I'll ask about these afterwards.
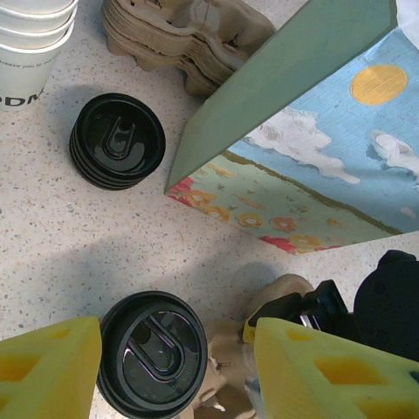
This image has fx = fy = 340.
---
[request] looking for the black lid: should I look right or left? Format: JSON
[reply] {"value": "left"}
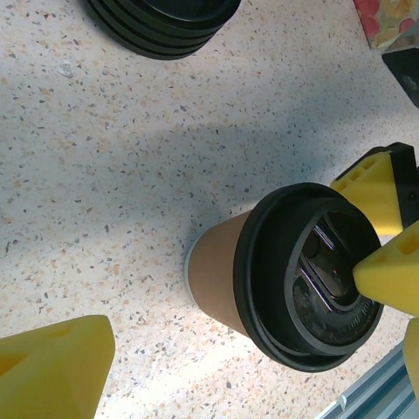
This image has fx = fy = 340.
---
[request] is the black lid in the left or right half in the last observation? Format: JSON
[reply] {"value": "right"}
